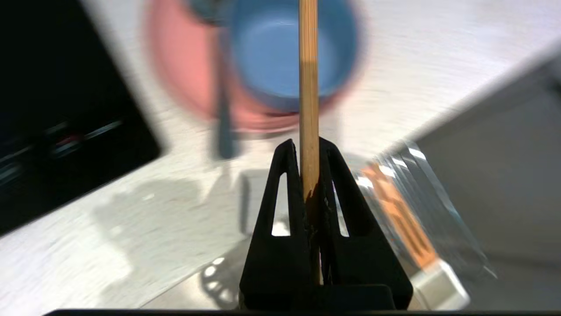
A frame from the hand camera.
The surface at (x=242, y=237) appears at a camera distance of 24.5 cm.
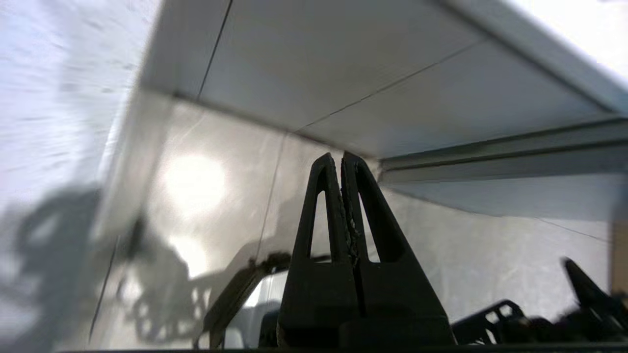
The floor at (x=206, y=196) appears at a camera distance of 101.2 cm.
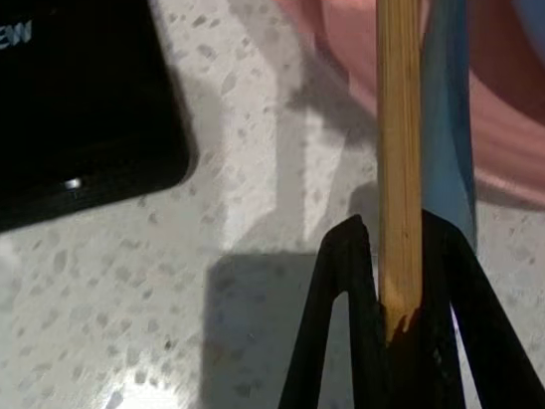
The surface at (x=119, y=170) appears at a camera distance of 15.8 cm.
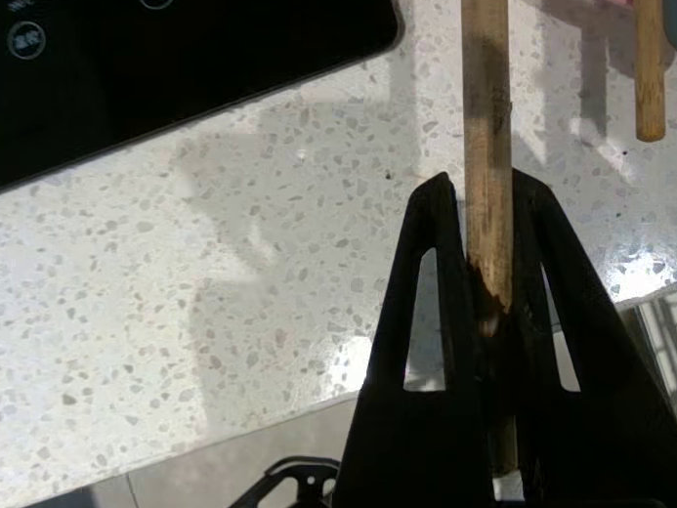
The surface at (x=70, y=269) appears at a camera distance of 22.7 cm.
